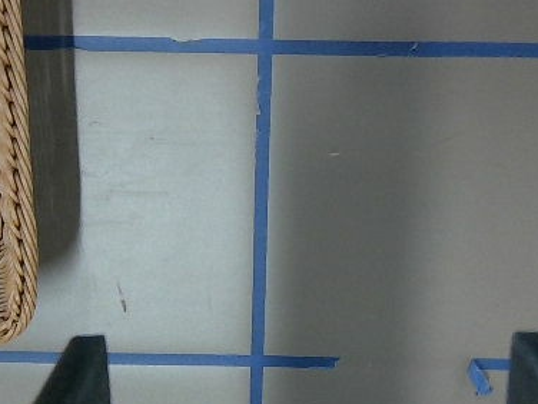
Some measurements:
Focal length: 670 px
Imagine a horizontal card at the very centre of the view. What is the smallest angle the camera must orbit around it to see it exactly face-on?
16°.
